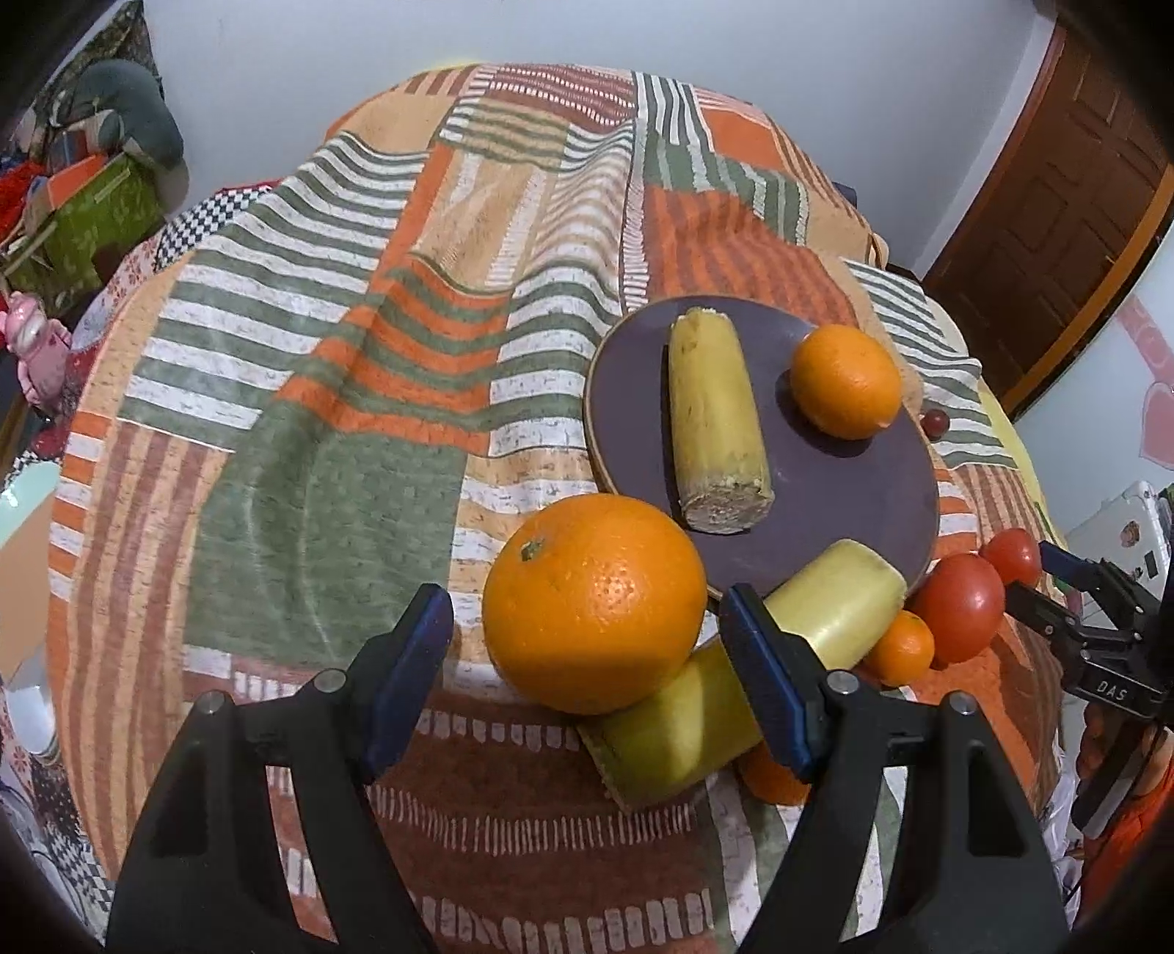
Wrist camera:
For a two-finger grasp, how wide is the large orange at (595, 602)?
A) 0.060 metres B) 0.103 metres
A
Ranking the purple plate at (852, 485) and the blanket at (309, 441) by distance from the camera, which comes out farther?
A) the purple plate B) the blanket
A
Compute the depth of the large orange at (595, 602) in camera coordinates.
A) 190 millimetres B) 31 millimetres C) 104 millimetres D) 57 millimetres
C
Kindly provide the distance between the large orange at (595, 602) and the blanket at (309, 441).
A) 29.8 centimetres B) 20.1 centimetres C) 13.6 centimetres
C
